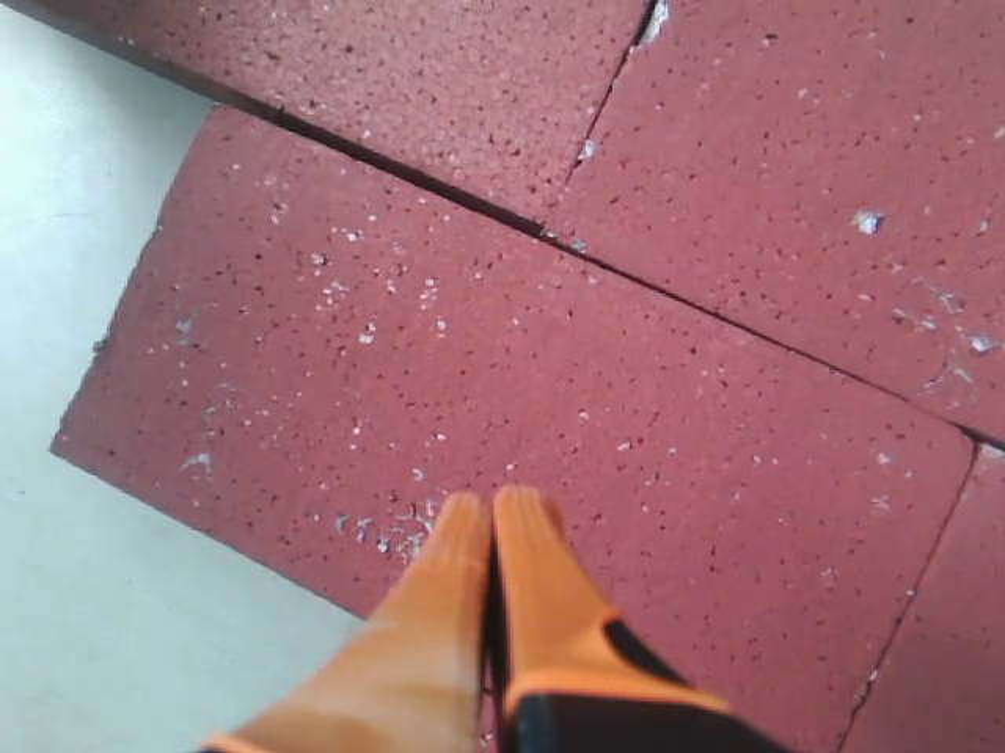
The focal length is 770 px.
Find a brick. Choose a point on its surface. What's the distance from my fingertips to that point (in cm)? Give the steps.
Where the fingertips would meet: pixel (496, 548), depth ≈ 12.0 cm
Brick: pixel (339, 349), depth ≈ 22.8 cm
Forward = object depth - fingertip depth = 22.8 - 12.0 = 10.8 cm
Right of the fingertips ≈ -4.7 cm
Down from the fingertips ≈ -3.0 cm
Straight-line distance = sqrt(forward^2 + right^2 + down^2) = sqrt(10.8^2 + (-4.7)^2 + (-3.0)^2) = 12.2 cm
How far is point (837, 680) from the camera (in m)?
0.204
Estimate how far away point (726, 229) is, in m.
0.214
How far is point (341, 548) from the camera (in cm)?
22.4
